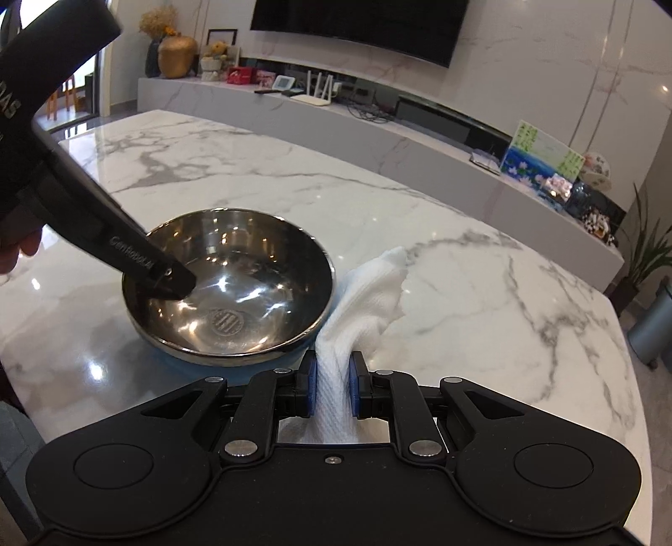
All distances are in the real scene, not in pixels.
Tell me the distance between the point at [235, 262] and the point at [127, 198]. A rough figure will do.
24cm
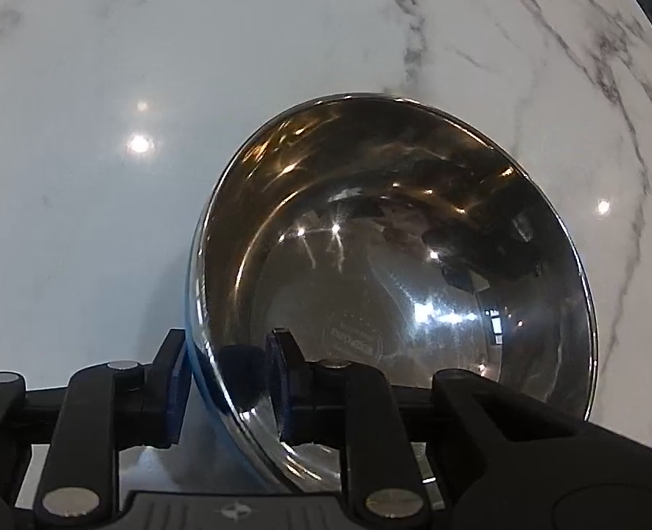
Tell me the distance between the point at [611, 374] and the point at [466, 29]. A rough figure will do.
23cm
